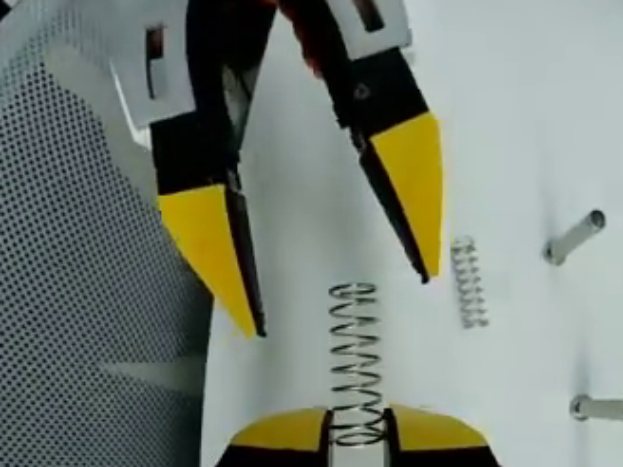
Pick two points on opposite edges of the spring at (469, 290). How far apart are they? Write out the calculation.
True size: about 5.5 cm
Edge pixels: (460, 237), (476, 327)
Size in pixels = sqrt((476 - 460)^2 + (327 - 237)^2) = 91 px
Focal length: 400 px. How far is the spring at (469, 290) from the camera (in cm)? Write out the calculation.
Distance from the camera = focal length * true size / size in pixels = 400 * 5.5 / 91 = 24.2 cm
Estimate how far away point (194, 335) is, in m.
0.250
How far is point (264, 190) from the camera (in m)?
0.260
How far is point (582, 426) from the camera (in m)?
0.192
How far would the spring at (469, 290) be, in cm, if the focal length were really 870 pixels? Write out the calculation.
Distance from the camera = focal length * true size / size in pixels = 870 * 5.5 / 91 = 52.6 cm
